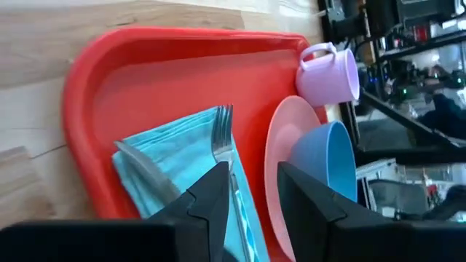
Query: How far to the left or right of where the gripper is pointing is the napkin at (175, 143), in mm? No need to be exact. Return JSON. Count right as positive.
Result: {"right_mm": -60}
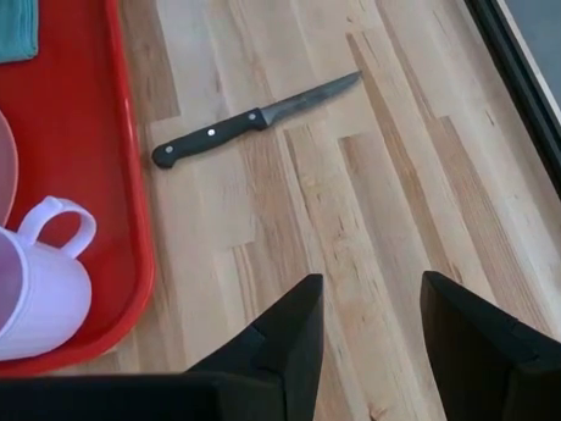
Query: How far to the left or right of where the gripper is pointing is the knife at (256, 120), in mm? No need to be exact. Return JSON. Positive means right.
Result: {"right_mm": -81}
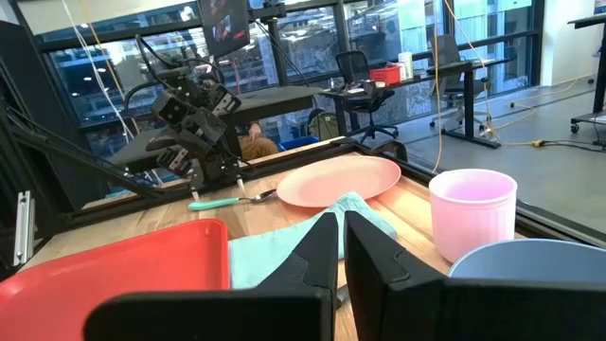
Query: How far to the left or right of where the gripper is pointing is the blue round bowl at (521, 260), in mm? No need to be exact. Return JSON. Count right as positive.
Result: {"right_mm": 172}
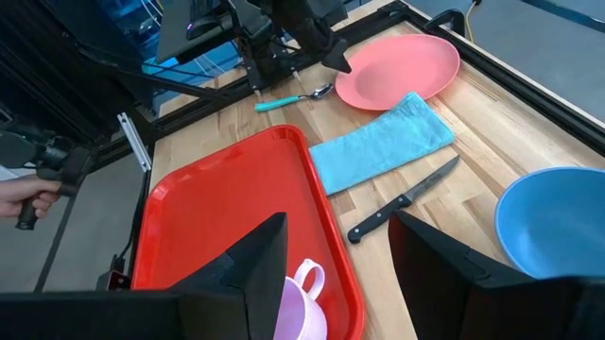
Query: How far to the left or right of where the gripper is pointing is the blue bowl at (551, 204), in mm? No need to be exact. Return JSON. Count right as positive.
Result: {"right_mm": 272}
